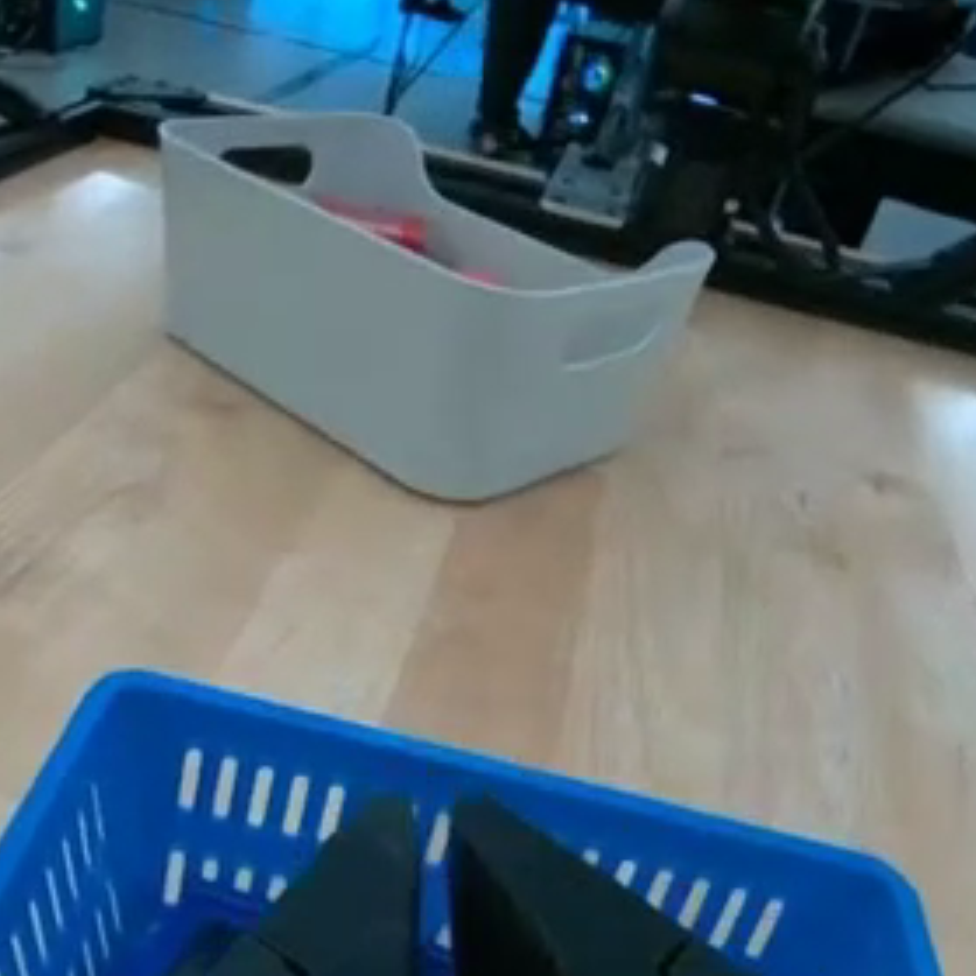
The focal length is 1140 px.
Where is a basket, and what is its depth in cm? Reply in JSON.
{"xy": [474, 379], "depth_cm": 37.1}
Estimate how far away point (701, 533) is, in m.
0.42
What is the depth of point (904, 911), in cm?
19.8
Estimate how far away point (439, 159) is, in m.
0.75
